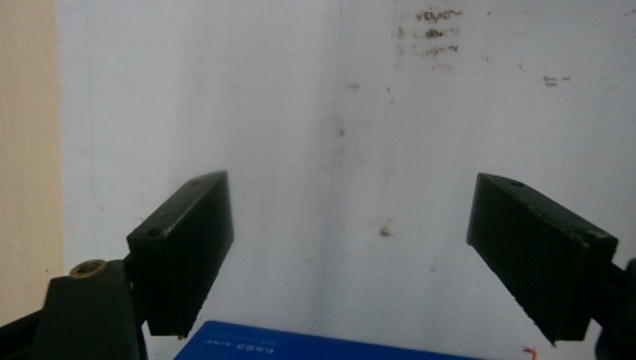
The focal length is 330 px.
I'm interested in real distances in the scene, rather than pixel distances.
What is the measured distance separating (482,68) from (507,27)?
29mm

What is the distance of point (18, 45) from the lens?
0.24m

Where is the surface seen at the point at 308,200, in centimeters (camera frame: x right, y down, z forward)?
(-0.7, 1.4, 23.1)

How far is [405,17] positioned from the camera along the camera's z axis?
0.21 meters

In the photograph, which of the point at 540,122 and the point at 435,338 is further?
the point at 435,338

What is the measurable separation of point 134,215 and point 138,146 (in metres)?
0.05

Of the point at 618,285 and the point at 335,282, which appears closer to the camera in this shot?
the point at 618,285

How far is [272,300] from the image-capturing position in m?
0.24

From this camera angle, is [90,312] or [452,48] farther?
[452,48]

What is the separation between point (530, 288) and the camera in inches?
3.08

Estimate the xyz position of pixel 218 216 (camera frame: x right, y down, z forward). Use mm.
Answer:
(-27, 10, 89)

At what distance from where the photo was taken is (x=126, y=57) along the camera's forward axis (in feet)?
0.76

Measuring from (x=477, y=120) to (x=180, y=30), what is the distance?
211mm

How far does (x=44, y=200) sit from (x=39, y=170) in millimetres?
24

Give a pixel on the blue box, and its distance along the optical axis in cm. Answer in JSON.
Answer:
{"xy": [323, 342], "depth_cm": 23.7}

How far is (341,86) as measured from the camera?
21.9 centimetres

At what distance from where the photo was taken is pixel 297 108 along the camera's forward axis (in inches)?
8.82

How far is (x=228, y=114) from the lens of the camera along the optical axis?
0.23 m
